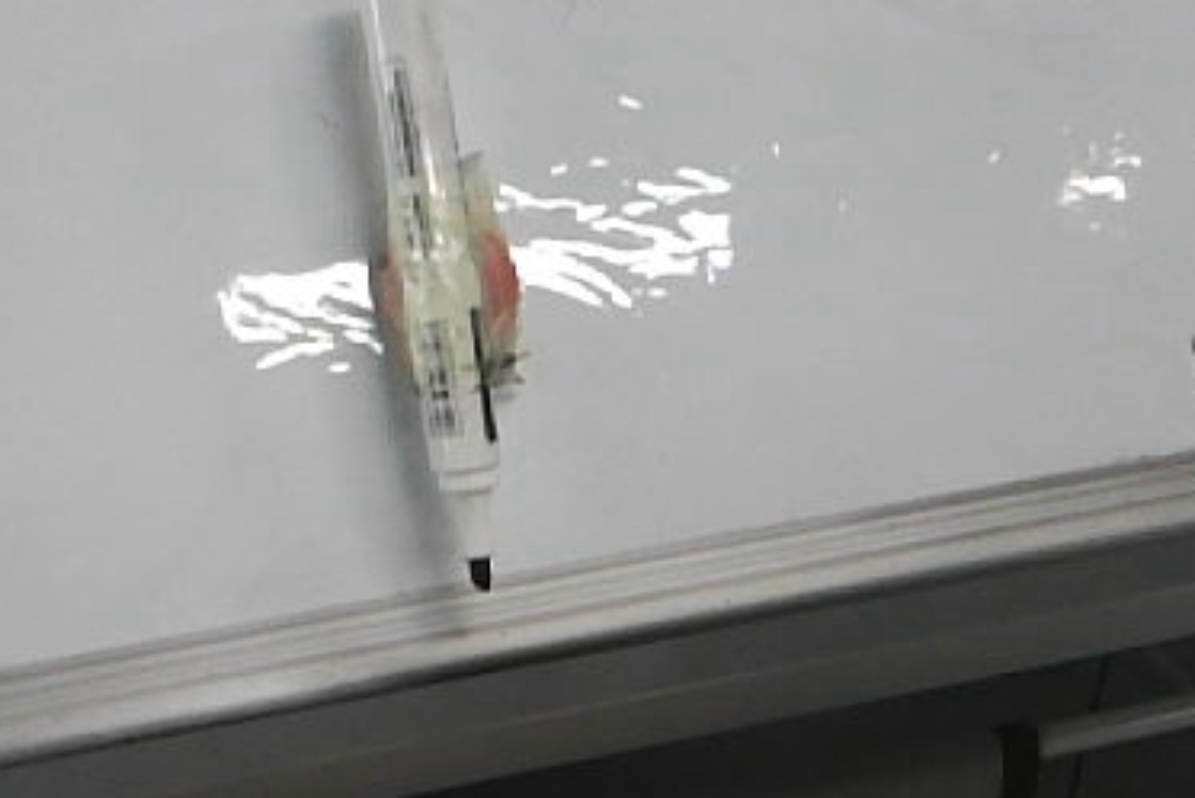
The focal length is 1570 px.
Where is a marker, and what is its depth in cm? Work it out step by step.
Pixel: (434, 261)
Edges: (392, 257), (472, 245)
Size in pixels = sqrt((472 - 392)^2 + (257 - 245)^2) = 81 px
Physical size ≈ 1.6 cm
Depth = focal length * physical size / size in pixels = 1570 * 1.6 / 81 = 31.0 cm
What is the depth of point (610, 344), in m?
0.34
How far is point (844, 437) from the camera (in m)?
0.36
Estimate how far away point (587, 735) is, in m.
0.39
